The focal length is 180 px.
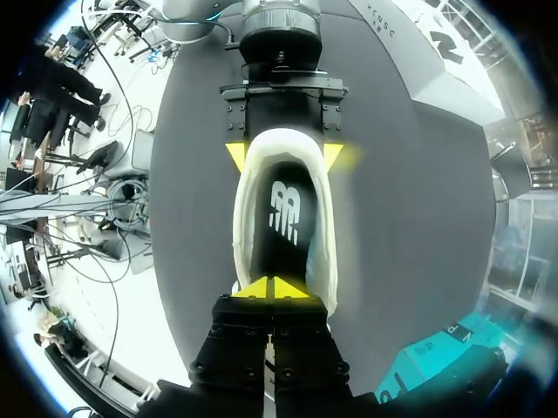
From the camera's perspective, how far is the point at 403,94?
19.3cm

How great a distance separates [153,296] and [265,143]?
1.50 metres

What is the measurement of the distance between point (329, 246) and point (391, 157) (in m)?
0.17

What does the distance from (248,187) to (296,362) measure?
0.373ft

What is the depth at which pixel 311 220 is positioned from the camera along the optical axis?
17.3 cm

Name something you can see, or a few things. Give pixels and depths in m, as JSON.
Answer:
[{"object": "black insole", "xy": [283, 219], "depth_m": 0.177}]

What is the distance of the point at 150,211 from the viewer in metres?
0.23

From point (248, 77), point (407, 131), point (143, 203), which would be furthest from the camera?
point (143, 203)

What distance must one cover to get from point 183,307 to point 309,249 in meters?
0.21

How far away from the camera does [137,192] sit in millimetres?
849

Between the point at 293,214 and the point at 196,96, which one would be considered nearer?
the point at 293,214

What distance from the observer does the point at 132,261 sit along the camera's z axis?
2.325 ft

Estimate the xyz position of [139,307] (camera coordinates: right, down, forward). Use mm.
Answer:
(-1144, 828, 1102)

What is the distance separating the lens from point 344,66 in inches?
7.85

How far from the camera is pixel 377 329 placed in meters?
0.21

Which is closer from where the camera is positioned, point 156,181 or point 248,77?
point 248,77

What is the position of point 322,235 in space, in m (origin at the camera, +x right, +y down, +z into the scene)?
(0.035, 0.018, 0.129)

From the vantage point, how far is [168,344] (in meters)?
1.10
